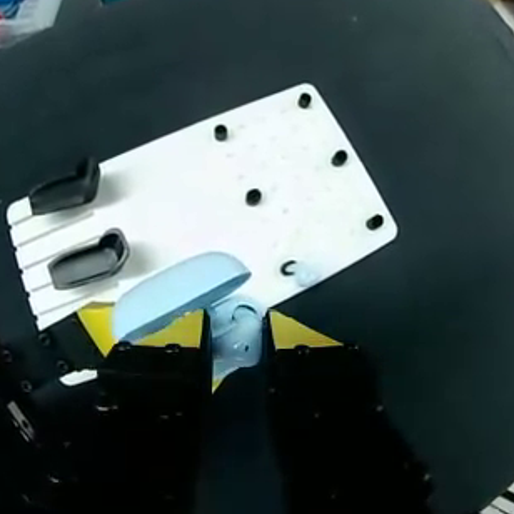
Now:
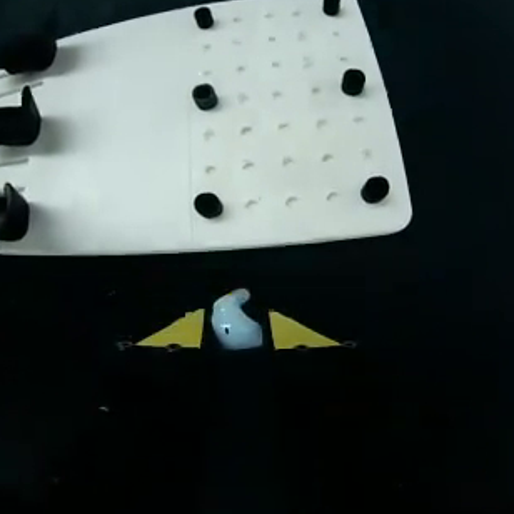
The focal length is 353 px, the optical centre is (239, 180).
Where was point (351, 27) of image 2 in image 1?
[320, 113]
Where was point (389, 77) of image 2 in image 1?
[355, 141]
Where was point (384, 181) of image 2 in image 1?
[379, 216]
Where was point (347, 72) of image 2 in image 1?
[336, 153]
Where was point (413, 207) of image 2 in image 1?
[396, 224]
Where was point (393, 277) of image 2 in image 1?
[397, 266]
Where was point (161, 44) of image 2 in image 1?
[193, 159]
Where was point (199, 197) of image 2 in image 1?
[284, 265]
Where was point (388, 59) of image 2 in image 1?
[349, 126]
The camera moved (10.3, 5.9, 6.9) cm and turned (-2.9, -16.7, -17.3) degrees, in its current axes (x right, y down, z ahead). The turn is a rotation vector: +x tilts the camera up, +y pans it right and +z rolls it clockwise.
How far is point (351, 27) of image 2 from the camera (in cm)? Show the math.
Match in image 1: (320, 113)
Lens distortion: too large to triangulate
Depth by eye ≈ 19.6 cm
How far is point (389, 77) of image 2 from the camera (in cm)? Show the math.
Match in image 1: (355, 141)
Lens distortion: too large to triangulate
Depth by eye ≈ 19.1 cm
